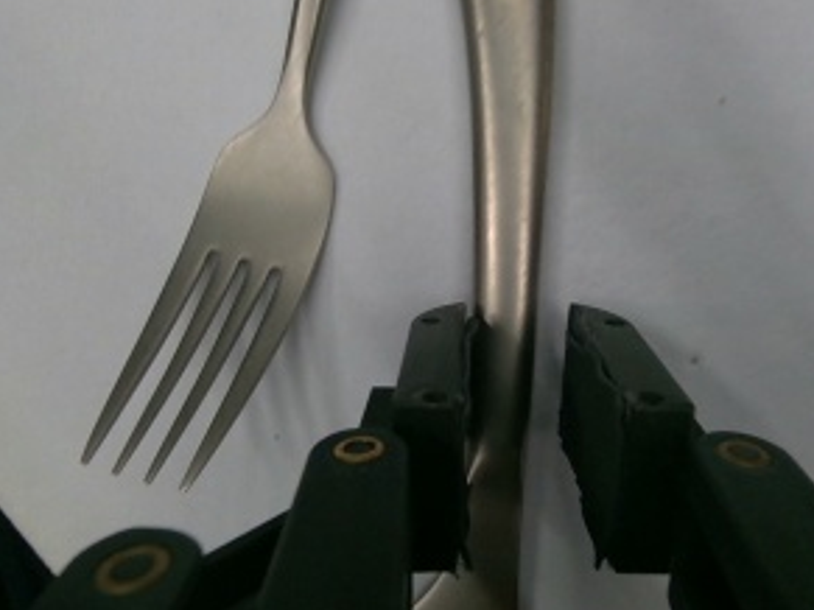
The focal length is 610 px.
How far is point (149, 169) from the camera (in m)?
0.111
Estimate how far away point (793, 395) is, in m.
0.107
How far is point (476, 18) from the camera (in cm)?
10.5
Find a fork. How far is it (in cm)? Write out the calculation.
Location: (247, 258)
Edges: (198, 213), (315, 267)
Span in pixels = sqrt((315 - 198)**2 + (267 - 213)**2) = 129 px
Physical span ~ 2.4 cm
Depth = focal length * physical span / span in pixels = 610 * 2.4 / 129 = 11.3 cm
